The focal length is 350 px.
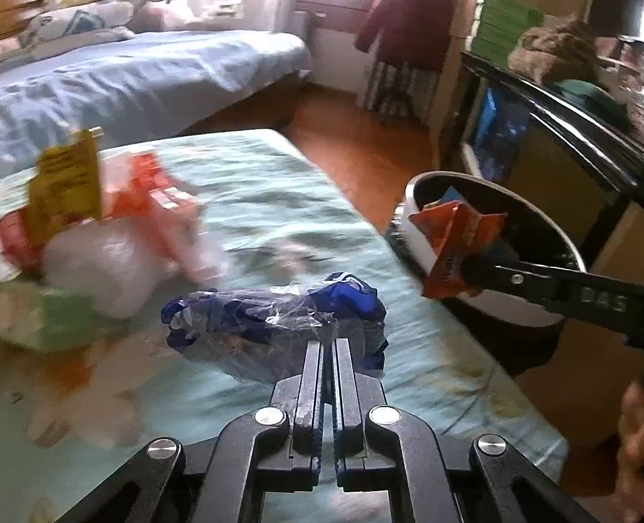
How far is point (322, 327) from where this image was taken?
125mm

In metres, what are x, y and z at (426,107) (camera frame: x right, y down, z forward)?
(0.754, -1.117, 2.256)

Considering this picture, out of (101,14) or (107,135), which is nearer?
(107,135)

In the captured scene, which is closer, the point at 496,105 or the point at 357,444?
the point at 357,444

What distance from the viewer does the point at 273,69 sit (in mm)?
1296

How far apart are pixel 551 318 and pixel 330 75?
8.710 ft

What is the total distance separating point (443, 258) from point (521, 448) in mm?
129

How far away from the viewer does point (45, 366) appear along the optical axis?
0.503 feet

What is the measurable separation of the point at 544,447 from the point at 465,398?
68 millimetres

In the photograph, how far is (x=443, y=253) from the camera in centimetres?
18.5

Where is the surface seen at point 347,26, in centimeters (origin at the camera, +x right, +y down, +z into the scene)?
(18.6, -175.6, 215.0)

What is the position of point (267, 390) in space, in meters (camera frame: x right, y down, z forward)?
(-0.030, 0.070, 0.177)

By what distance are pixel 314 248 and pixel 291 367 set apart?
157 mm

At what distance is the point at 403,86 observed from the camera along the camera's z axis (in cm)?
219.0

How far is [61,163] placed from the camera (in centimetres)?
15.6

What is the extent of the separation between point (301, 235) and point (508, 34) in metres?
1.53

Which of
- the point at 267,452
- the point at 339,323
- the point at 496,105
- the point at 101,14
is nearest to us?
the point at 267,452

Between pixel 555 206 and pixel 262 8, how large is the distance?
1874 mm

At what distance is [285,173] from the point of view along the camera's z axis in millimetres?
361

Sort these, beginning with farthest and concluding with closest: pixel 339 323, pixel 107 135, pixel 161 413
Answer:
pixel 107 135
pixel 161 413
pixel 339 323

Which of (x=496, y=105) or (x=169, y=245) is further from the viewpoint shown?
(x=496, y=105)

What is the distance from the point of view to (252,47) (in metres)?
1.15

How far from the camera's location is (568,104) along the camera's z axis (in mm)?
393
